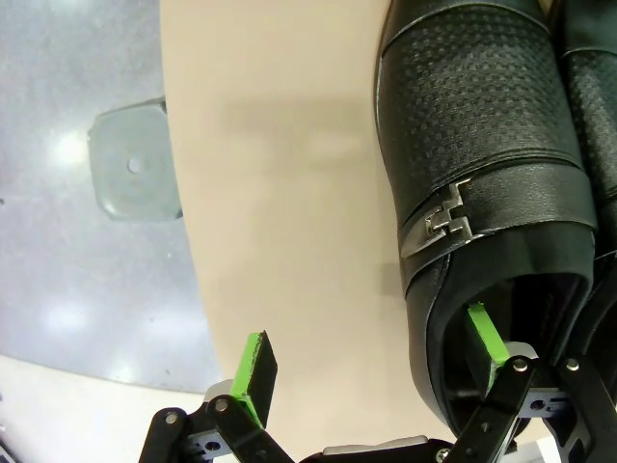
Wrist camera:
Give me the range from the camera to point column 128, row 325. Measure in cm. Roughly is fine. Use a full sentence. The range from the camera to point column 128, row 325 is 143 centimetres.
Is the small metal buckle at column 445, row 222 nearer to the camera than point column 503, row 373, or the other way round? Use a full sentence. Between point column 503, row 373 and the small metal buckle at column 445, row 222, the one closer to the camera is point column 503, row 373.
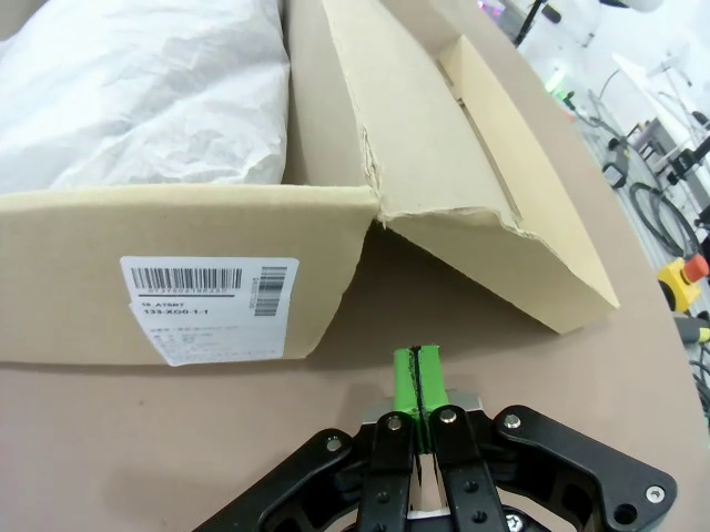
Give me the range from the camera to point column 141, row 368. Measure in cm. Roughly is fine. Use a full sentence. The range from the camera to point column 141, row 368 is 17 centimetres.
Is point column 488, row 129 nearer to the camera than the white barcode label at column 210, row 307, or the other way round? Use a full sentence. Between the white barcode label at column 210, row 307 and point column 488, row 129, the one closer to the camera is the white barcode label at column 210, row 307.
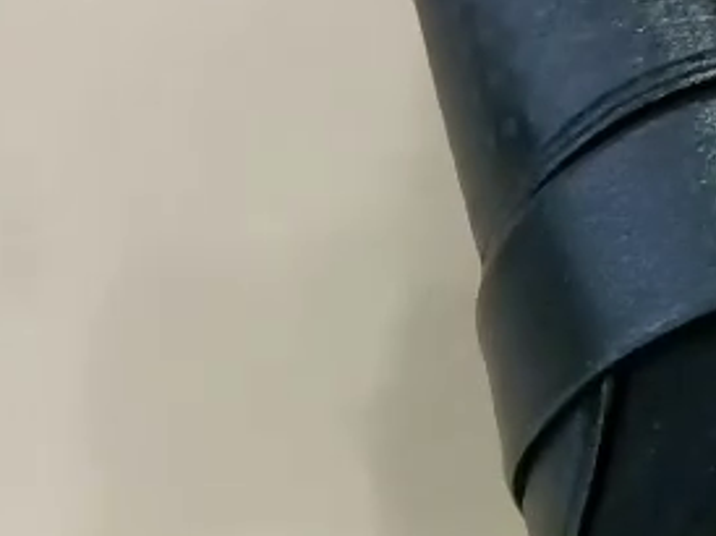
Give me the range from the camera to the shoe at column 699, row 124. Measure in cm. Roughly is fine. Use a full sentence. The range from the camera to the shoe at column 699, row 124 is 9 centimetres.
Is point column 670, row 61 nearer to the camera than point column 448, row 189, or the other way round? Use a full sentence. Between point column 448, row 189 and point column 670, row 61, the one closer to the camera is point column 670, row 61.
